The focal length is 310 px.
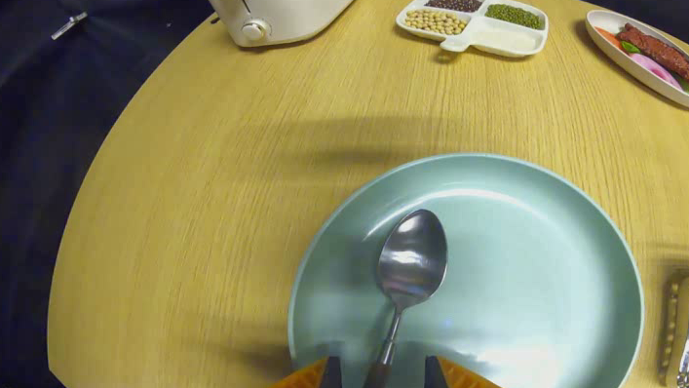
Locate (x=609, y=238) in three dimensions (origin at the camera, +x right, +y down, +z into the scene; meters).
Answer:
(0.153, 0.024, 0.132)

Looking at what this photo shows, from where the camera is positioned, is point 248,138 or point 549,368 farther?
point 248,138

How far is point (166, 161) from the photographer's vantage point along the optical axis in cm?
30.5

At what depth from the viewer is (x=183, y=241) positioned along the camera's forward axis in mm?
243

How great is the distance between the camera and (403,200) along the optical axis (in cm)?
18.7

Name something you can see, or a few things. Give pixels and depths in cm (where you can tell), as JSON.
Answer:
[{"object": "pale green plate", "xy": [551, 285], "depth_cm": 14.5}, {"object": "oval food dish", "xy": [654, 61]}, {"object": "spoon", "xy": [402, 285], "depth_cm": 15.9}, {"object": "round tabletop", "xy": [191, 198], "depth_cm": 26.4}]

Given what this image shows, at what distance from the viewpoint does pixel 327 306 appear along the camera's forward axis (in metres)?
0.17

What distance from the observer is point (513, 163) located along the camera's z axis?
16.9cm

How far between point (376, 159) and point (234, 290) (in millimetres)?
150

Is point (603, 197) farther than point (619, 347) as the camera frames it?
Yes

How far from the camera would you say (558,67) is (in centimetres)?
23.4

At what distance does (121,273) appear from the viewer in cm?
25.2

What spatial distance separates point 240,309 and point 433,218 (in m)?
0.15

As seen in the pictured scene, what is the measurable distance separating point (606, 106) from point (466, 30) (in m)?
0.17

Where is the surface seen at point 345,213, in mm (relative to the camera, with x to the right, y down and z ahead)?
(0, 13, 174)

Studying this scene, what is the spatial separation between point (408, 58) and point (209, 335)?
13.00 inches

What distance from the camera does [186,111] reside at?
341mm

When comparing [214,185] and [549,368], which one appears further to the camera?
[214,185]
